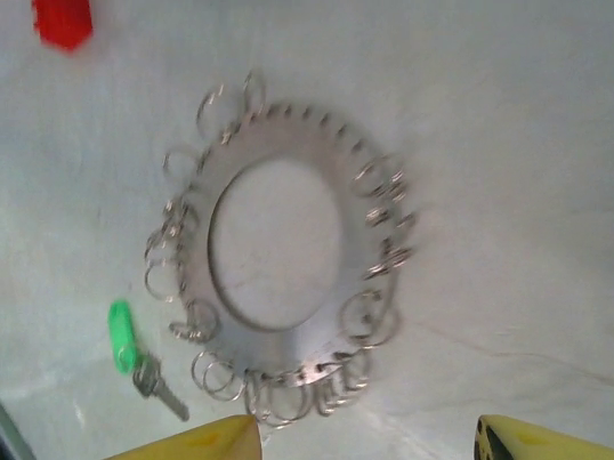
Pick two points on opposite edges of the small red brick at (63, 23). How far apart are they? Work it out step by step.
True size ≈ 3.8 cm
Edges: (33, 23), (91, 23)
Size in the image = 91 - 33 = 58 px
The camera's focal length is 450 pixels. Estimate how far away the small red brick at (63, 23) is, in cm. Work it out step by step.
Distance from the camera = focal length · true size / size in the image = 450 · 3.8 / 58 = 29.5 cm
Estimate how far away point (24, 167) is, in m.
0.356
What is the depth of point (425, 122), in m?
0.184
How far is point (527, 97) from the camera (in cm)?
16.4
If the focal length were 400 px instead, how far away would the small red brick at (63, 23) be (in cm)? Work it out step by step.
Distance from the camera = focal length · true size / size in the image = 400 · 3.8 / 58 = 26.2 cm
